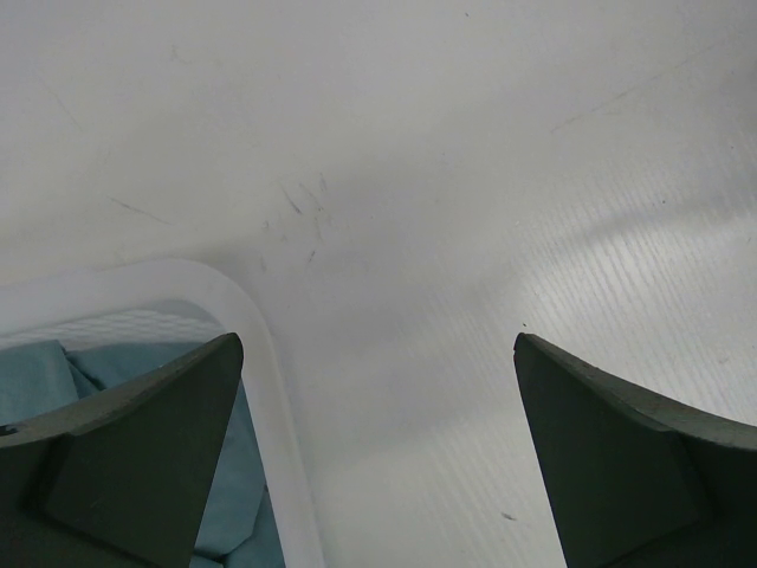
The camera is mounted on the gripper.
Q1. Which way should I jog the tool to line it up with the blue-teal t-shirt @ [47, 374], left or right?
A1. Left

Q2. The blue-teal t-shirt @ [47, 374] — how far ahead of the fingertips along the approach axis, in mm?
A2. 13 millimetres

